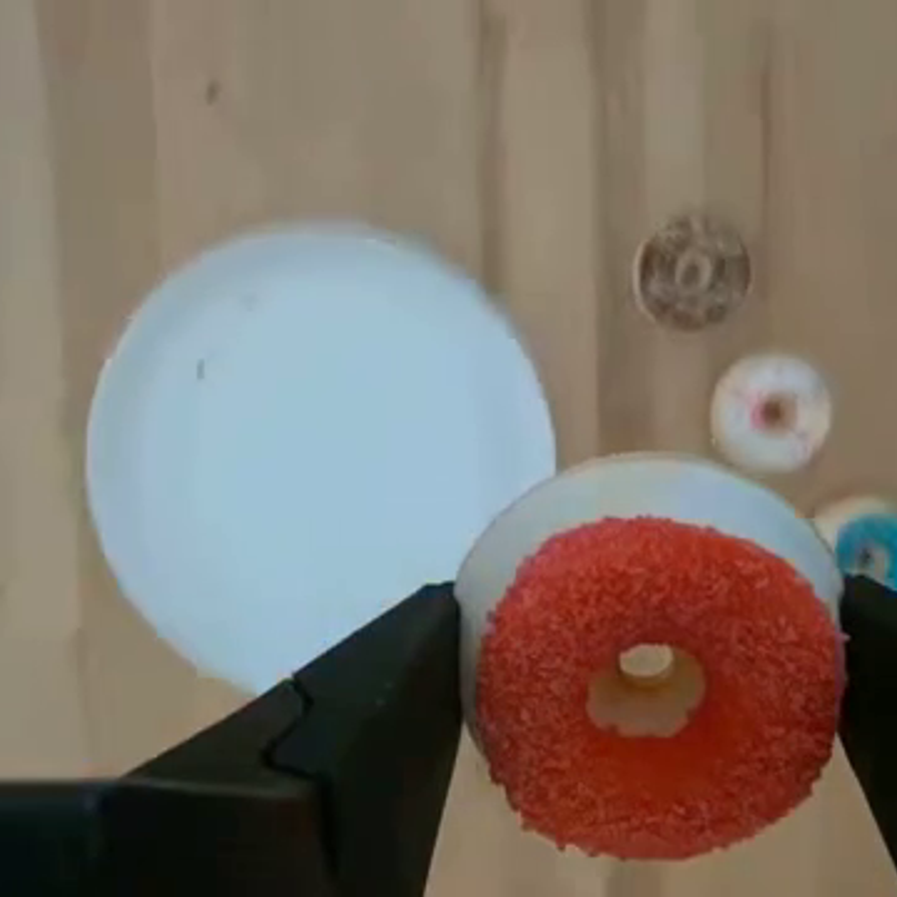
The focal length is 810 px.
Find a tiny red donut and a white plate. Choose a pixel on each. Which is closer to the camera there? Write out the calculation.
Tiny red donut: at (646, 581), depth ≈ 8.4 cm
White plate: at (320, 437), depth ≈ 34.5 cm
Depths: 8.4 < 34.5
Closer: tiny red donut
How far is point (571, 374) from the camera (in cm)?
34.2
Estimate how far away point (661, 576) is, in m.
0.084
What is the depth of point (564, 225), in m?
0.335
